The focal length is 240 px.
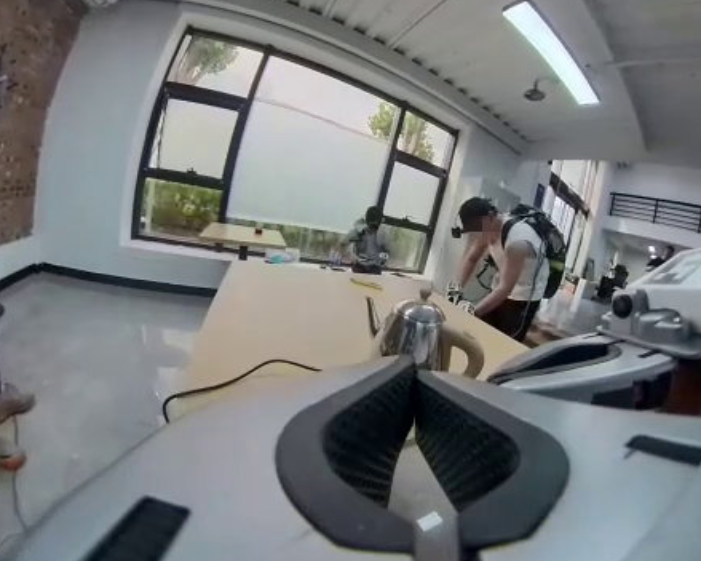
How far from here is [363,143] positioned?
2.55m

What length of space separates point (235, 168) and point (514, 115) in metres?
3.43

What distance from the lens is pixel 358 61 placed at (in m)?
1.90

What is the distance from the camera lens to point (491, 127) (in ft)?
8.20

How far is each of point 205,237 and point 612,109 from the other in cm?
388.9

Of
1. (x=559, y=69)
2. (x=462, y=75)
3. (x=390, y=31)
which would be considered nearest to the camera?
(x=559, y=69)

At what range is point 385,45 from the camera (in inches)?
70.68

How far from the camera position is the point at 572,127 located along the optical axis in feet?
5.93

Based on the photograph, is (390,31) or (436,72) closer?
(390,31)

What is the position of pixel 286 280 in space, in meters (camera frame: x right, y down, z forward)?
(-0.264, 0.002, 1.018)

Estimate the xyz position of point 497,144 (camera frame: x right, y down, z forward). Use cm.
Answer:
(205.0, -197.6, 270.3)

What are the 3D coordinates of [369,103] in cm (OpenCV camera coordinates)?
(13.2, -205.7, 238.9)

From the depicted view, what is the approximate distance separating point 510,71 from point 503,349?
102.44 inches

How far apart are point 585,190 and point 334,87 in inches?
237.43

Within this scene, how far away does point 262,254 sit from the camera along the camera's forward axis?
259.3cm

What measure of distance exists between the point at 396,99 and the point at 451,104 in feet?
2.23

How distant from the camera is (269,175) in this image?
237.3 centimetres

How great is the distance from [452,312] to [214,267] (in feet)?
7.22

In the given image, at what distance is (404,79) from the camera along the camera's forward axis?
6.814ft

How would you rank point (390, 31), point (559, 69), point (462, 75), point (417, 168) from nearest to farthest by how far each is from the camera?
point (559, 69) < point (390, 31) < point (462, 75) < point (417, 168)

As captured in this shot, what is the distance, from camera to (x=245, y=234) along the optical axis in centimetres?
191.6

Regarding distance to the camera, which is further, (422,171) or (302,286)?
(422,171)

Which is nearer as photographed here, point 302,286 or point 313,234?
point 302,286
